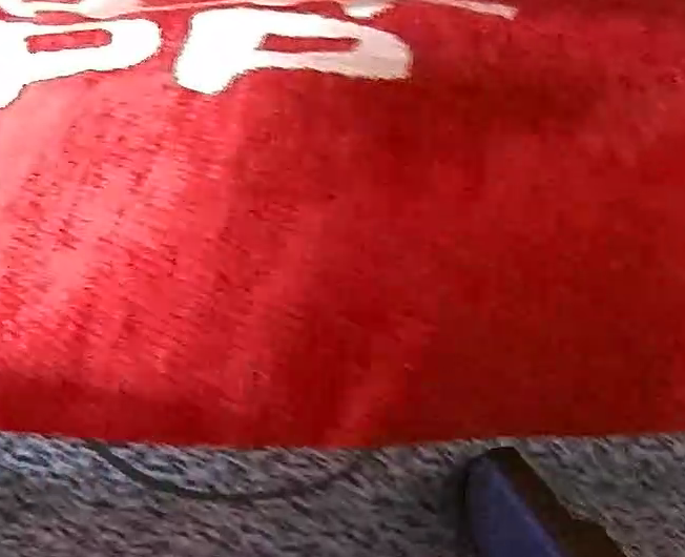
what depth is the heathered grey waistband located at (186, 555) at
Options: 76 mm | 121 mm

121 mm

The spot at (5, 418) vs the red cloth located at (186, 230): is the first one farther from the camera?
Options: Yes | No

No

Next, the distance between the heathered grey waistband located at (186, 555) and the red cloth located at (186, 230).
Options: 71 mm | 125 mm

71 mm

